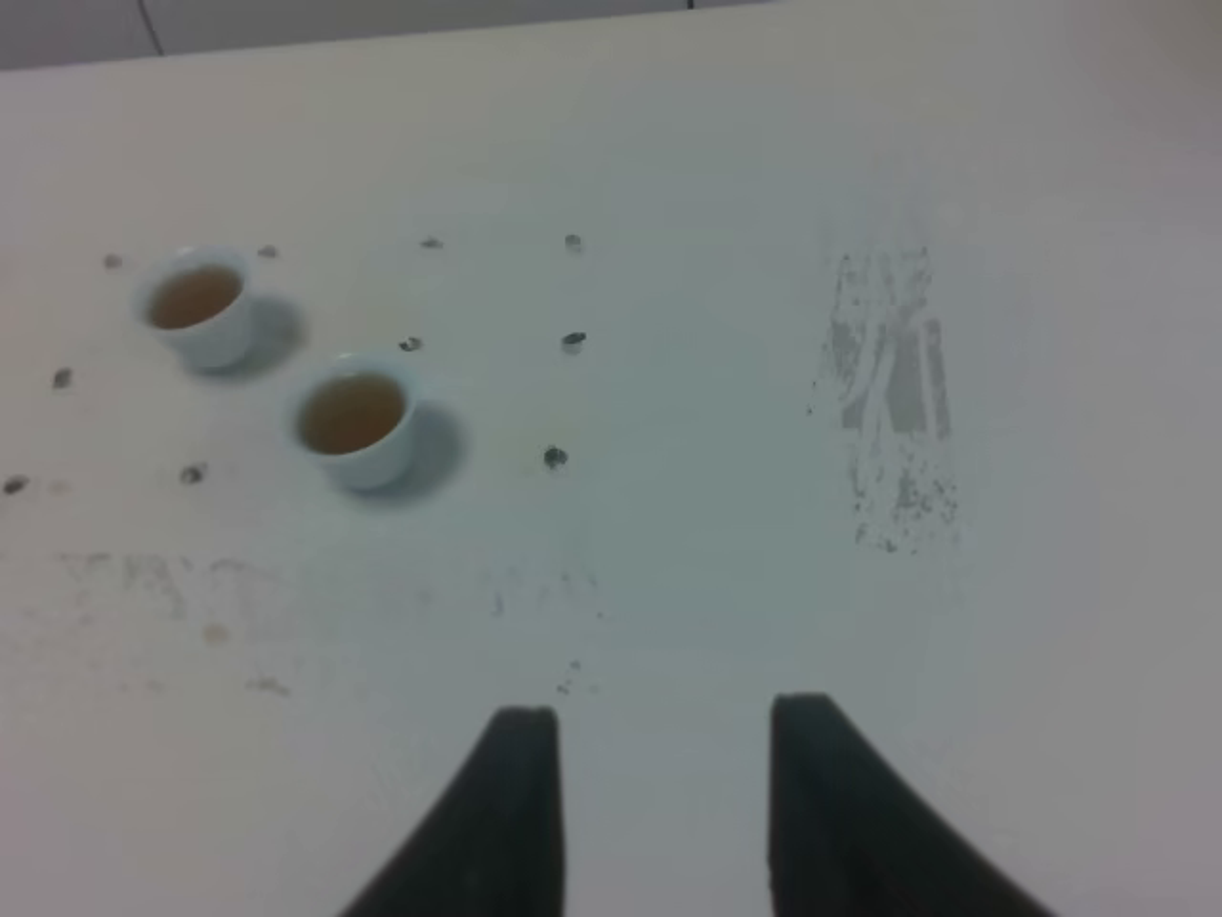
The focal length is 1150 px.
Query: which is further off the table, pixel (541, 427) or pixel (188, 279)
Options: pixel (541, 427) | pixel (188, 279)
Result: pixel (188, 279)
